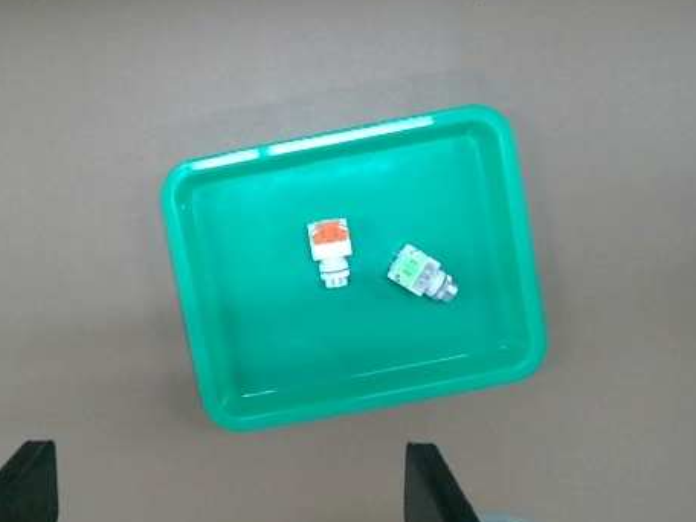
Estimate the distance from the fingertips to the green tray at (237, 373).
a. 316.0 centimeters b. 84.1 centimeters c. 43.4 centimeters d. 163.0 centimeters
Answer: c.
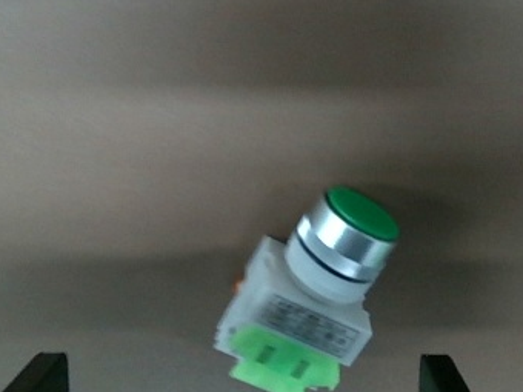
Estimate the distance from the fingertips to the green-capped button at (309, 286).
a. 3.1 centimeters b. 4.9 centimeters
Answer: a.
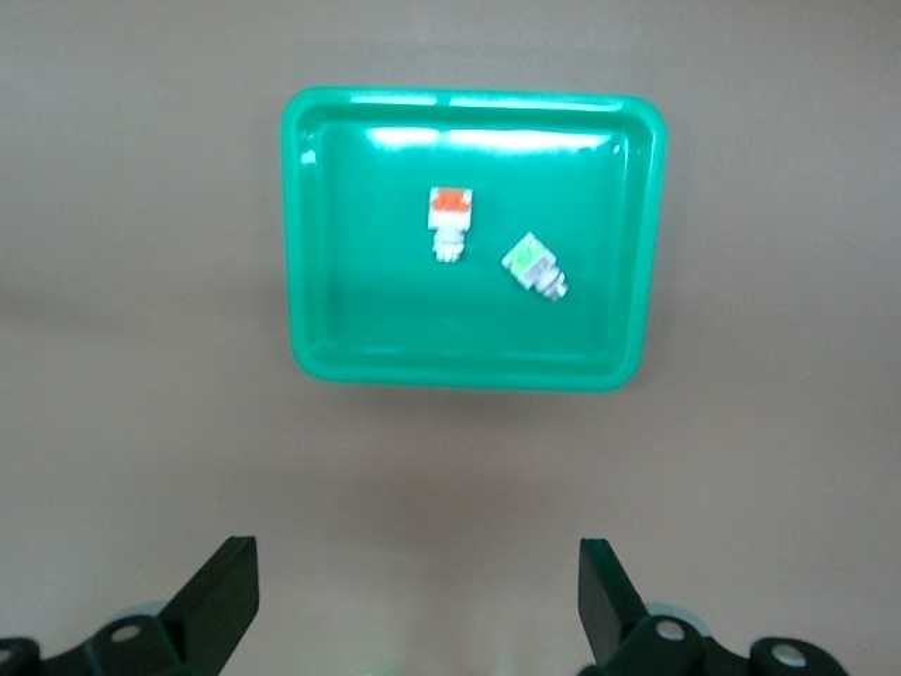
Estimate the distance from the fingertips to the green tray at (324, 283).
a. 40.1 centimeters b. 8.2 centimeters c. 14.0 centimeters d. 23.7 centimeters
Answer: a.
